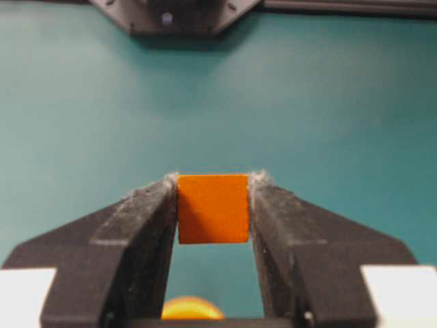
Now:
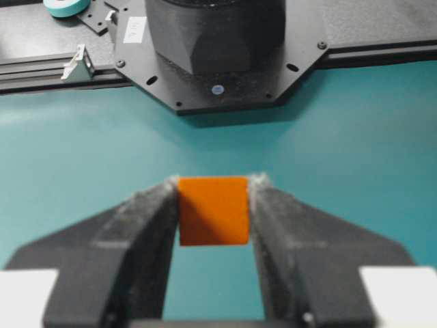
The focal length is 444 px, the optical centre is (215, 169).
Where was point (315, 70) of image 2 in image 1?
[251, 11]
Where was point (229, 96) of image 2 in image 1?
[176, 24]
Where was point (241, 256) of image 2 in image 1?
[172, 154]
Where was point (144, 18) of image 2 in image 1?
out of view
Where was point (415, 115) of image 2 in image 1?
[327, 59]
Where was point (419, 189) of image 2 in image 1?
[319, 117]
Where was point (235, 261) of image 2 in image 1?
[167, 157]
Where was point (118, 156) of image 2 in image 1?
[75, 64]
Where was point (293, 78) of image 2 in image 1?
[232, 15]
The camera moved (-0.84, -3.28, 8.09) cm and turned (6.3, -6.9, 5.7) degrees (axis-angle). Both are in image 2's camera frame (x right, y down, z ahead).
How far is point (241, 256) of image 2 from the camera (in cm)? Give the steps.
Match in image 1: (172, 154)
Lens distortion: small
Without the rotation = (172, 154) rotated by (-6.3, 6.9, -5.7) degrees = (227, 205)
Parallax in y = 205 − 256 = -51 px
Pixels from centre = 205 − 169 = 36 px
Depth = (focal length × move down − pixels from centre × move ahead) ÷ parallax = (444 × (-3.28) − 36 × 8.09) ÷ (-51) = (-1456.32 − 291.24) ÷ (-51) = -1747.56 ÷ (-51) = 34.3 cm
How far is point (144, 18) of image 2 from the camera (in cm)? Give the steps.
Match in image 1: out of view, so can't triangulate
Estimated depth ≈ 46.7 cm
